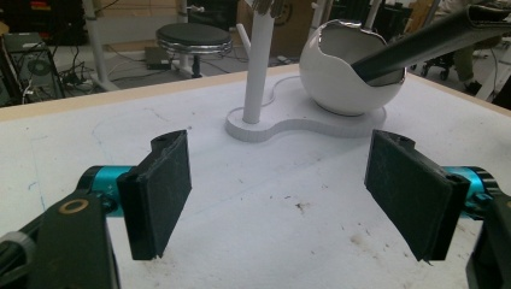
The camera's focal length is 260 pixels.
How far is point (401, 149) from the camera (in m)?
0.085
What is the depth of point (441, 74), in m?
2.923
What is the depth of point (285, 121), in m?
0.316
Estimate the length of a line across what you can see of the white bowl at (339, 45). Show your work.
Actual span ≈ 12.2 cm
Edges: (313, 34), (383, 104)
Apparent span = √((383 − 313)² + (104 − 34)²) = 99 px
